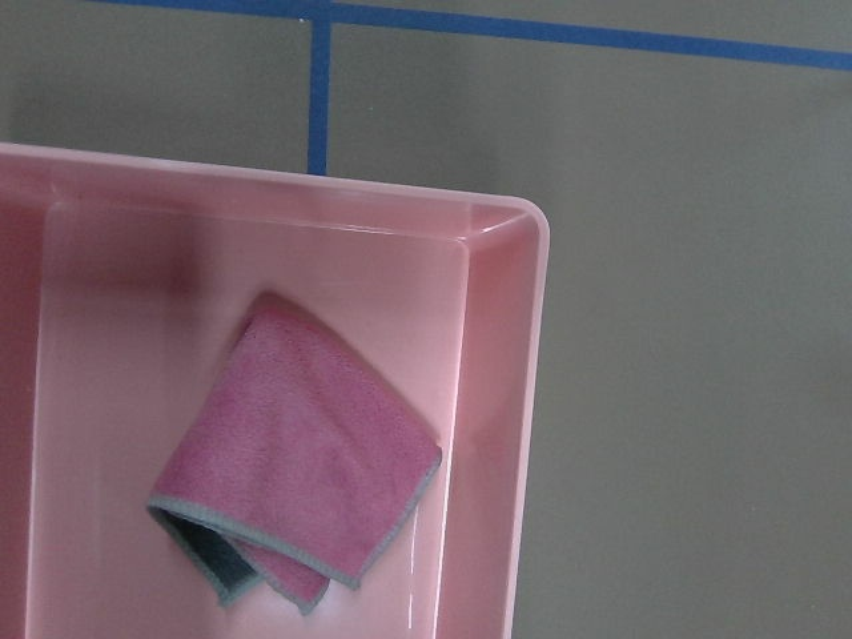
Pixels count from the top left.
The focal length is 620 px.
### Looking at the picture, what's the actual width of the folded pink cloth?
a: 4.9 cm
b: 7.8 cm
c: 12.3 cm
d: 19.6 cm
c

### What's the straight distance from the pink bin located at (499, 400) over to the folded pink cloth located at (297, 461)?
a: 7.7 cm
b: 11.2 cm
b

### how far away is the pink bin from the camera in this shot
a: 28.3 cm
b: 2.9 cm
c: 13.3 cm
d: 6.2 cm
a

